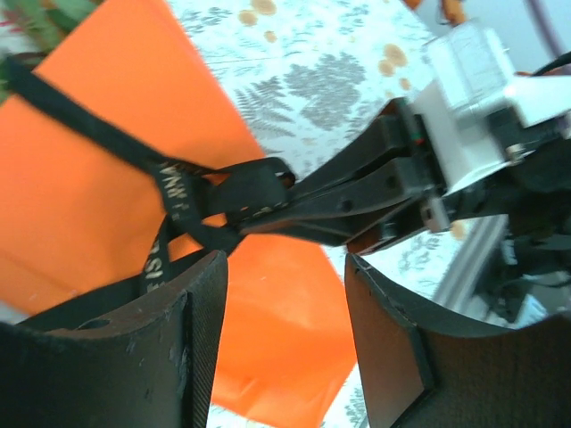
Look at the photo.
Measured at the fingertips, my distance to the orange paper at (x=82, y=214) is 0.195 m.
